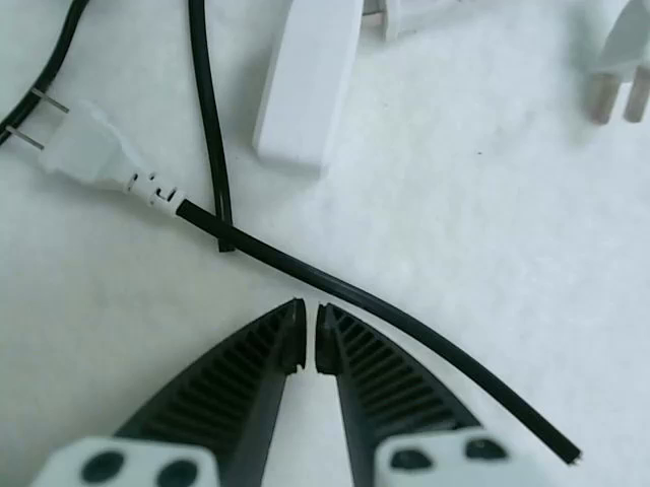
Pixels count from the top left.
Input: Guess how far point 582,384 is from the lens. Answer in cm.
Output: about 14.8 cm
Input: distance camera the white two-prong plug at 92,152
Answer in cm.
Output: about 13.9 cm
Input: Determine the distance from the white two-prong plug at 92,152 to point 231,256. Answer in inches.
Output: about 2.0 in
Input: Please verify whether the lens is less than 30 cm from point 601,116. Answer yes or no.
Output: yes
